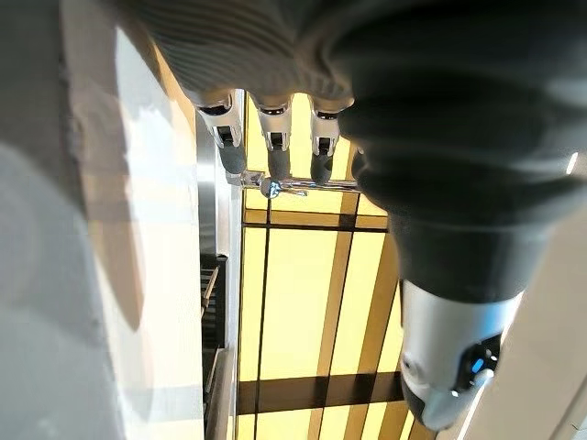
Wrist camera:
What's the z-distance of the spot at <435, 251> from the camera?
~2.5 in
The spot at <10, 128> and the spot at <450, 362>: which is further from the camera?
The spot at <450, 362>
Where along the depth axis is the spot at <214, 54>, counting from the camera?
~2.9 in
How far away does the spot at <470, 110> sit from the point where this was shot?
~2.0 in
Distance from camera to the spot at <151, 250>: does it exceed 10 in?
No
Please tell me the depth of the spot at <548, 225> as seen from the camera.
~2.2 in
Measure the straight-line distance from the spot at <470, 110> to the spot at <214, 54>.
~2.5 in
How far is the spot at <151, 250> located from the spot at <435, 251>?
~3.6 in
